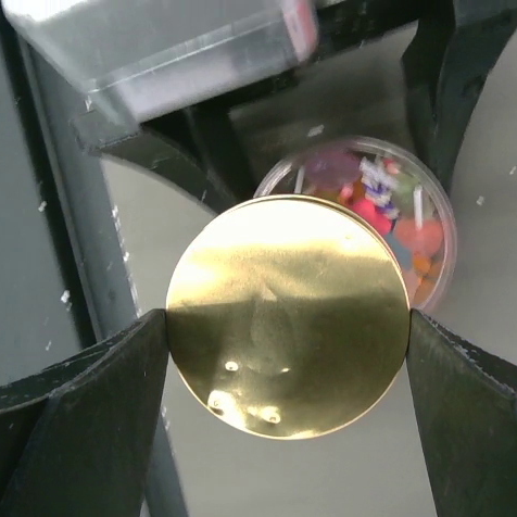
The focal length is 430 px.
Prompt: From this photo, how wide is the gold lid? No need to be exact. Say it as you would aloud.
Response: eighty millimetres

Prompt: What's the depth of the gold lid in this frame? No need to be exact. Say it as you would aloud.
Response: one hundred thirty-nine millimetres

